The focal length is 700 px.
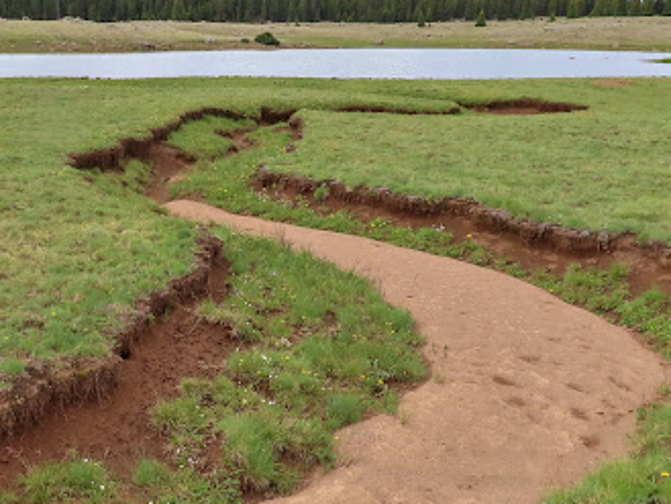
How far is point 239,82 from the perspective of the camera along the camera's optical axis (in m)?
48.2

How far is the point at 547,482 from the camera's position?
1080cm

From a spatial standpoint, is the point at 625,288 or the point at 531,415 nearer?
the point at 531,415

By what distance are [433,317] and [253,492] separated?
7.41 m

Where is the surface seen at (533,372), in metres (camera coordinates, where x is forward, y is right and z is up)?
(14.27, 3.76, -2.35)

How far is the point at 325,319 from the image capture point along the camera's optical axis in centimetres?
1567

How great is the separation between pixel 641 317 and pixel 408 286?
5149mm

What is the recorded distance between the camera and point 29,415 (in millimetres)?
10080

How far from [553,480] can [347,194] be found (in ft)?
48.2

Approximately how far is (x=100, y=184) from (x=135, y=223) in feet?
19.1

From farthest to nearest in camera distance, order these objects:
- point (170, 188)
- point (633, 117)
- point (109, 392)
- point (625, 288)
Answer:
point (633, 117) → point (170, 188) → point (625, 288) → point (109, 392)

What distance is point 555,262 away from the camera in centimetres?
1990

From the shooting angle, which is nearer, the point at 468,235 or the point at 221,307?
the point at 221,307

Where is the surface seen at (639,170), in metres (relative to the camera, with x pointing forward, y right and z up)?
(25.41, 10.01, 2.71)

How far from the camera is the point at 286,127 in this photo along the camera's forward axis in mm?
35593

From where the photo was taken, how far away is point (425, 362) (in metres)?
14.4

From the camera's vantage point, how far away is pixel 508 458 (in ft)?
37.5

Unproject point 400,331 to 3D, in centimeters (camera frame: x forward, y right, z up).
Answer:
(1545, 135, -173)

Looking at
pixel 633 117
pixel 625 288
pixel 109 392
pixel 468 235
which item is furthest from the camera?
pixel 633 117

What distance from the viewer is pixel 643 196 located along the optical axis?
22346mm

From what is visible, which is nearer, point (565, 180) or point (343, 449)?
point (343, 449)

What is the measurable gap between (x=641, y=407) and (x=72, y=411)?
32.2 ft

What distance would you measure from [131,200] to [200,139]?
34.6 ft
